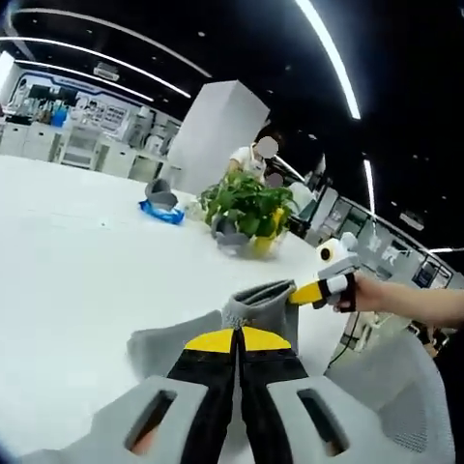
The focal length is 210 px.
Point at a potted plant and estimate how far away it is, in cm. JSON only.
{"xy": [257, 208], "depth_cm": 74.5}
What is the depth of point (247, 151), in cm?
170.7
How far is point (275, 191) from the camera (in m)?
0.79
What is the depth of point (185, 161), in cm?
321.6
